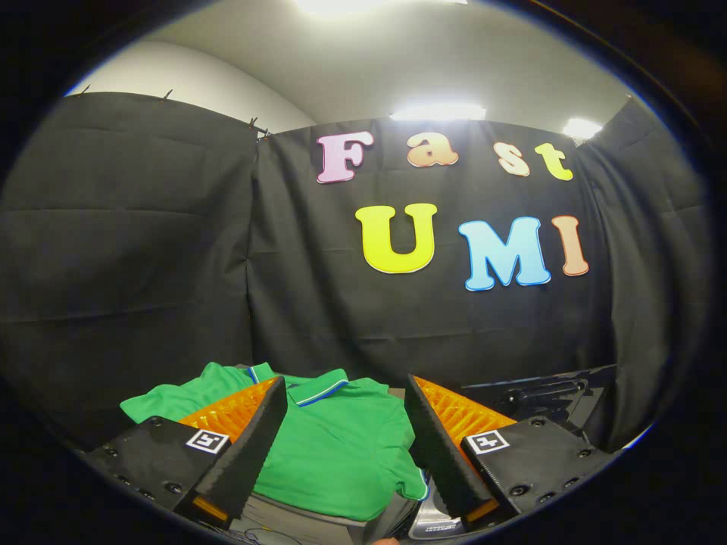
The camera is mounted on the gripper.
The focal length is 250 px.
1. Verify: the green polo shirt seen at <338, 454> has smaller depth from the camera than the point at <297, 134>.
yes
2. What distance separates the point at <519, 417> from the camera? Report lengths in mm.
311 millimetres
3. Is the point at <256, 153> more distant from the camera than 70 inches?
no
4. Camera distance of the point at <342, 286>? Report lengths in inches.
39.2 inches
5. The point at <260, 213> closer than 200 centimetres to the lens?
yes
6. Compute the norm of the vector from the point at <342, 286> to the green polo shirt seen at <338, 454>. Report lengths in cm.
81.5 centimetres
